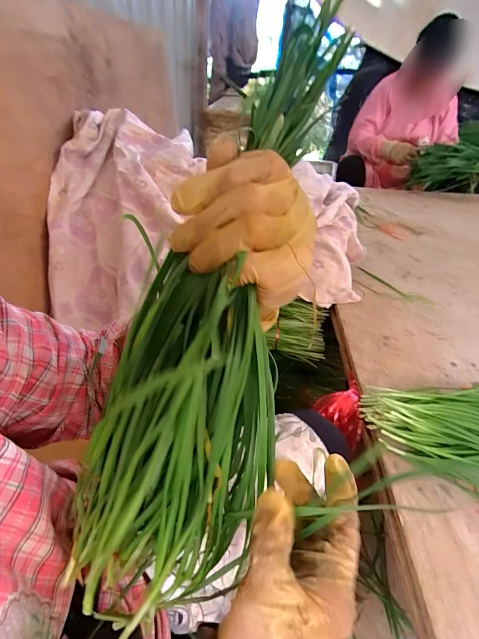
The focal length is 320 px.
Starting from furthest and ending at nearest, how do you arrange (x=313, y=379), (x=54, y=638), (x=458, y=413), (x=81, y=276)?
1. (x=313, y=379)
2. (x=81, y=276)
3. (x=458, y=413)
4. (x=54, y=638)

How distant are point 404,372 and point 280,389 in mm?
360

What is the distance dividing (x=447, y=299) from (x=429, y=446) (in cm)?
46.9

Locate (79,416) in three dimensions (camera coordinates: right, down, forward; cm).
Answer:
(-15.8, 9.6, 28.9)

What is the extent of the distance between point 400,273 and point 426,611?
743 millimetres

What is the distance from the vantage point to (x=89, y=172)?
75.9cm

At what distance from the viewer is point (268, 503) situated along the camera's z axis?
178 mm

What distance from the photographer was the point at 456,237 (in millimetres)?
1141

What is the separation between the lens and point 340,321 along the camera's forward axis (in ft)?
2.294

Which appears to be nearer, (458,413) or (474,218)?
(458,413)

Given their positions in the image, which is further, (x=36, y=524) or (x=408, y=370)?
(x=408, y=370)

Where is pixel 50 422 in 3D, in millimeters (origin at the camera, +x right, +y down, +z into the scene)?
(-175, 96, 269)

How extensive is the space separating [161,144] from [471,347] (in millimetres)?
843

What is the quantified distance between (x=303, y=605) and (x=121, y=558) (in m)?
0.140

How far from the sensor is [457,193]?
1.435 meters

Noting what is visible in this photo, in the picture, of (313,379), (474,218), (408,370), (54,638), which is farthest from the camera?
(474,218)

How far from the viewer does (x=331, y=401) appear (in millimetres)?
544

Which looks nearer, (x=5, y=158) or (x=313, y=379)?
(x=5, y=158)

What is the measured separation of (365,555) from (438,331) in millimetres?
502

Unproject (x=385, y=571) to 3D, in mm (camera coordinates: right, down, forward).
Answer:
(301, 531, 638)

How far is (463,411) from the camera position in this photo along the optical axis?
453mm

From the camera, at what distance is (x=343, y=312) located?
725mm

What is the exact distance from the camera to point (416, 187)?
1.485 meters
